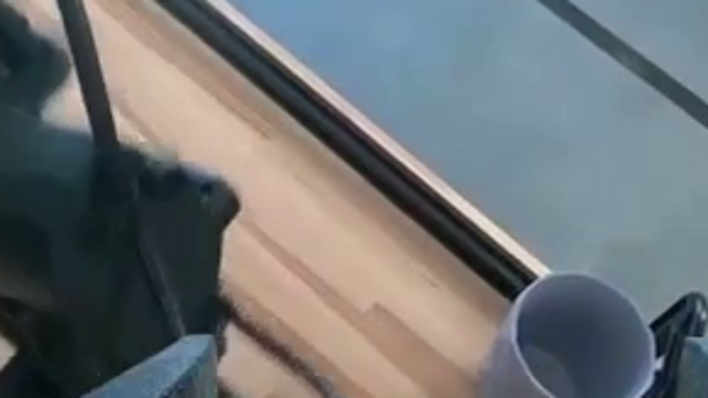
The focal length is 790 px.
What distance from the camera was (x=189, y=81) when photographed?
0.625m

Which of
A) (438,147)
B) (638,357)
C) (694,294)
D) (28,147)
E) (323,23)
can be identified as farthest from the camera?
(323,23)

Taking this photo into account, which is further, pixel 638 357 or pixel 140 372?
pixel 638 357

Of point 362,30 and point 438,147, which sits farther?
point 362,30

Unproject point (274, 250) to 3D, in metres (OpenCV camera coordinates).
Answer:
(-0.054, 0.036, 0.557)

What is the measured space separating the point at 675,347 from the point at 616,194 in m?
1.262

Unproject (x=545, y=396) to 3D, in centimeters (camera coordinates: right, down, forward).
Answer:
(10.5, 10.8, 42.5)

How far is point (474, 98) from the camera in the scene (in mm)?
1803

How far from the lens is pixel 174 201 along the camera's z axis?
0.266 metres

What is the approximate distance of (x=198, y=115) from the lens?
608 mm

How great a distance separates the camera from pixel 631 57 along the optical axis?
77.36 inches

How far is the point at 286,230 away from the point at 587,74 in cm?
151.0

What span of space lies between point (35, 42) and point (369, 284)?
12.66 inches

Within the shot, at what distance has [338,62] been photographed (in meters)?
1.794

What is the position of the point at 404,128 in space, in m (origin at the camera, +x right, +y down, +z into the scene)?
(0.110, -0.151, 1.721)

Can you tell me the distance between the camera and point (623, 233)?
1664 millimetres

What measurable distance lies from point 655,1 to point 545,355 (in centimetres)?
184.5

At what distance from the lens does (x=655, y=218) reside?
1.699 metres

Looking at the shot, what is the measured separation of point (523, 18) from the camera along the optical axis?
1981 millimetres

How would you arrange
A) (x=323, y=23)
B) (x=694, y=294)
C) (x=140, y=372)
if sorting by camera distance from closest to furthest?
(x=140, y=372) → (x=694, y=294) → (x=323, y=23)

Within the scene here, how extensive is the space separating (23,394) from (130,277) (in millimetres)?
130

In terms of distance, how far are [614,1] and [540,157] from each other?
60.3 cm

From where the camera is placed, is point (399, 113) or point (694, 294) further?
point (399, 113)
